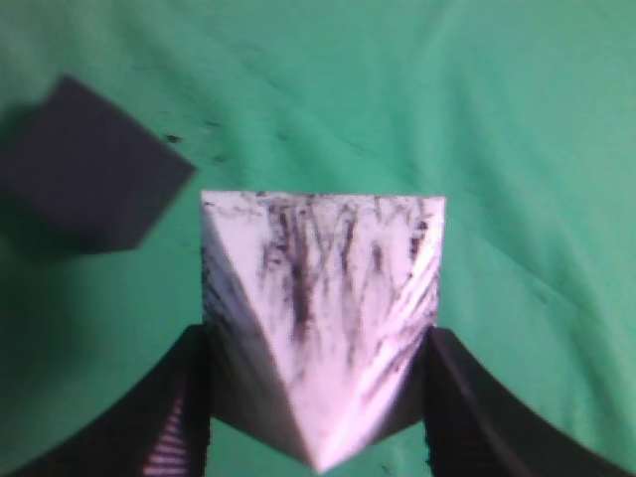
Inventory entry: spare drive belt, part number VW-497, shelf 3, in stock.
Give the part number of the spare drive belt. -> The part number of the spare drive belt is VW-497.
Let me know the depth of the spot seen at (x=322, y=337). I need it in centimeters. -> 8.7 cm.
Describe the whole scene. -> Two dark gripper fingers reach in from the bottom of the photo, on either side of a pale, pinkish-white object with flat faces and dark smudges. Below is a wrinkled green cloth, with a blurry dark block-like object at the left.
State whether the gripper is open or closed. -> The gripper is partly open, with its two fingers on either side of a pale object.
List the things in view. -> Pale smudged object, dark block-like object, green cloth, two gripper fingers
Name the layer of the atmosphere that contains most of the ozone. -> The stratosphere
